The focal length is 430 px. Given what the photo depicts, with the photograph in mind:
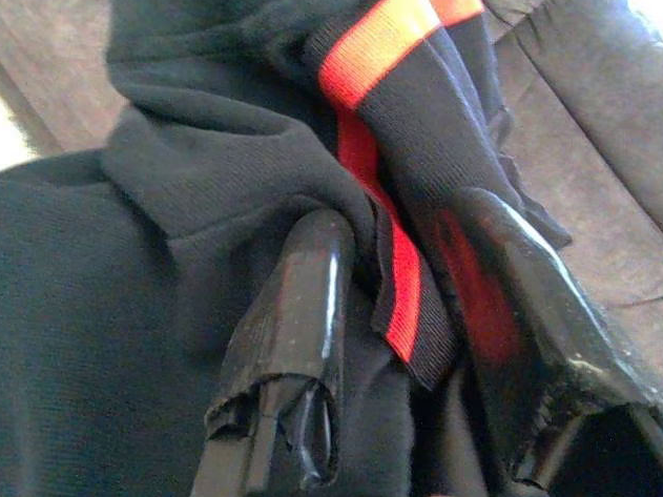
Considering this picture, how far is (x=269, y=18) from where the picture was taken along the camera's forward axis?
9.9 cm

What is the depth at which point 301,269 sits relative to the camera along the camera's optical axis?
71 millimetres

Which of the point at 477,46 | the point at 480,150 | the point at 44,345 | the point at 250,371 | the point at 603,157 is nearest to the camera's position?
the point at 250,371

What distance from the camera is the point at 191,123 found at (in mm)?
106

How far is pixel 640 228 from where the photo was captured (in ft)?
2.731

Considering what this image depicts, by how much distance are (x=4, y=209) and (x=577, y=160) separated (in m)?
0.939

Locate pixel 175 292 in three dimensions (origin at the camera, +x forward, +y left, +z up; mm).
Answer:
(95, 35, -10)

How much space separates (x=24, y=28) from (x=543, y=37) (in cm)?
86.8

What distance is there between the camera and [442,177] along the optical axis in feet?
0.335

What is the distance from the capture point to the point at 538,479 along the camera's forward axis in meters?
0.063

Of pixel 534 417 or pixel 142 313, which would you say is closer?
pixel 534 417

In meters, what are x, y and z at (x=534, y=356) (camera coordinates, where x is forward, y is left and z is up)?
(0.061, -0.029, -0.016)

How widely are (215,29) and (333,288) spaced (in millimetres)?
82

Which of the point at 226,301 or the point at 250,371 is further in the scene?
the point at 226,301

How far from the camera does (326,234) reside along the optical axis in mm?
83

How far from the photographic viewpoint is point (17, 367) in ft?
0.261

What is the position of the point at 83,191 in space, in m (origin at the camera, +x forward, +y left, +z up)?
(0.098, 0.058, 0.013)

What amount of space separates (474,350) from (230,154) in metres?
0.065

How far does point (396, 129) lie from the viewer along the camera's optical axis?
0.329 feet

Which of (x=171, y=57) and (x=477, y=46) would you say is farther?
(x=477, y=46)

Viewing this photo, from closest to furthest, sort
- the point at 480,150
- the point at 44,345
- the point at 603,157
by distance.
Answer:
the point at 44,345, the point at 480,150, the point at 603,157

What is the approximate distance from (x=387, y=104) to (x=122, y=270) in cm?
7.1
